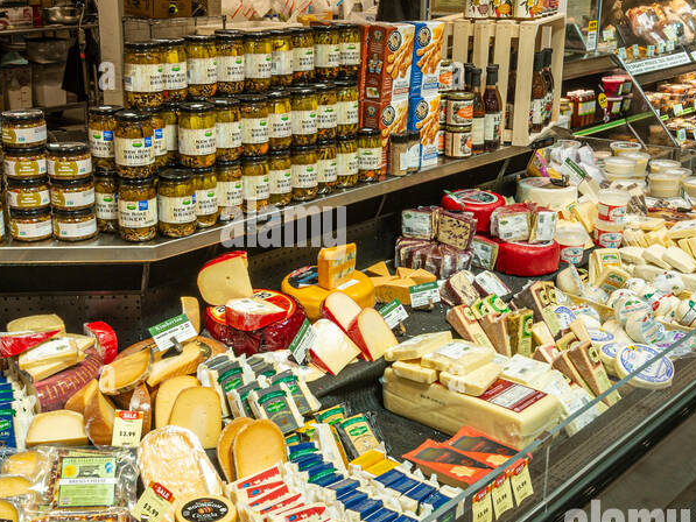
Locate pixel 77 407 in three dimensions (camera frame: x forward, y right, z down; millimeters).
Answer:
(2295, -704, 380)

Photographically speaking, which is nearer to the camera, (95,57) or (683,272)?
(683,272)

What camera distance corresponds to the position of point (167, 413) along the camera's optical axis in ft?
7.54

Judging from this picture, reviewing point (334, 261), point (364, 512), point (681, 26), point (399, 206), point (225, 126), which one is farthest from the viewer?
point (681, 26)

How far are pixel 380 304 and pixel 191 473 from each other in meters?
1.11

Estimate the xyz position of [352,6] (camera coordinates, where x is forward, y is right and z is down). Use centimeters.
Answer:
(821, 3, -229)

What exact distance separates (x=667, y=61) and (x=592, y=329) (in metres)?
4.73

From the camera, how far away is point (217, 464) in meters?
2.22

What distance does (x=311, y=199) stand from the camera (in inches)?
112

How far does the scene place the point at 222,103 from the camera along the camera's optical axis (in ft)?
8.08

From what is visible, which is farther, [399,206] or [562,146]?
[562,146]

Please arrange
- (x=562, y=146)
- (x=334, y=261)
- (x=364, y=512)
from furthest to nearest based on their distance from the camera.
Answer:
(x=562, y=146) > (x=334, y=261) > (x=364, y=512)

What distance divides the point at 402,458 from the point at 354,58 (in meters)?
1.31

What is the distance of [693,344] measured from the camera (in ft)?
9.21

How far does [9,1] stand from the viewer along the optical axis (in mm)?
7737

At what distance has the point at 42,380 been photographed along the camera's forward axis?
2.29 metres

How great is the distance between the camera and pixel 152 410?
2329mm

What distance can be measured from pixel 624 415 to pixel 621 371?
0.31 metres

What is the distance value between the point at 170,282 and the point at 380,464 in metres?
0.87

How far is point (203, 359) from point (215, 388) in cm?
14

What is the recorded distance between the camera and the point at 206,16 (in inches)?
274

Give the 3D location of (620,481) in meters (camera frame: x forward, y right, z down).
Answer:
(2.40, 0.71, 0.58)

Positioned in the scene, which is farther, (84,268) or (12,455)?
(84,268)
